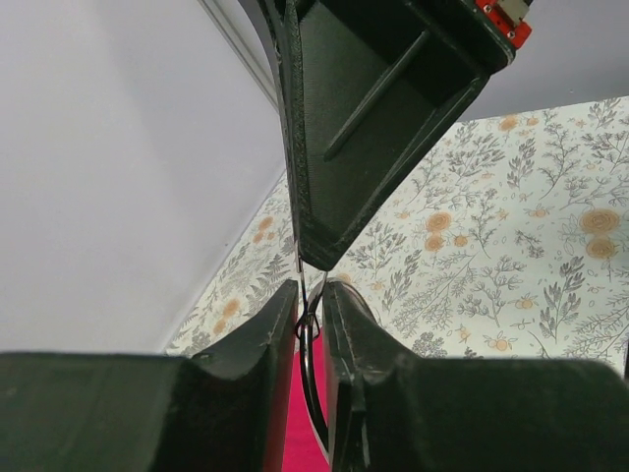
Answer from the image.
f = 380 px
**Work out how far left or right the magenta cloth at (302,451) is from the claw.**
Left by 1.4 centimetres.

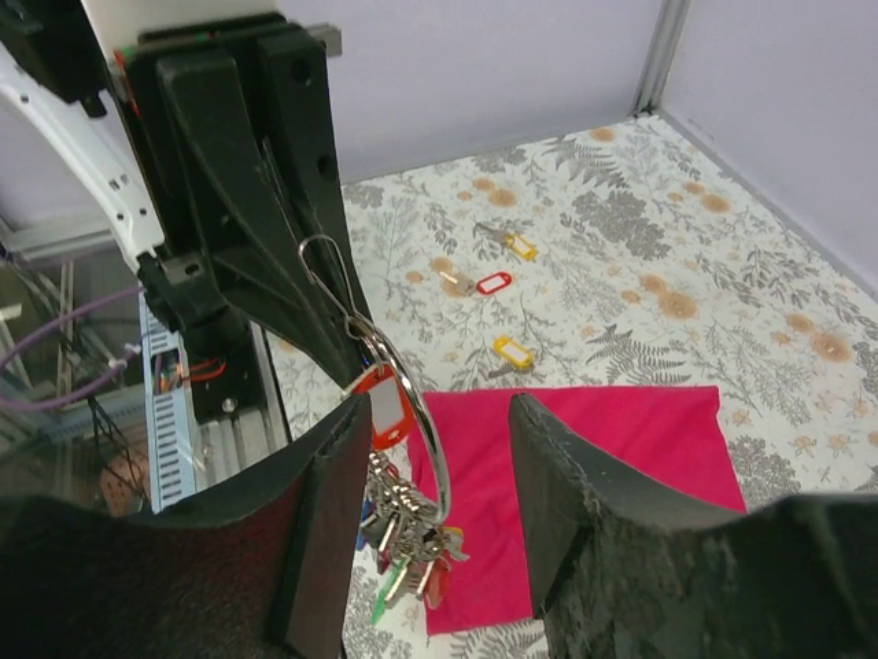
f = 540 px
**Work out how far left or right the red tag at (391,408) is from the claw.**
Left by 2.0 centimetres.

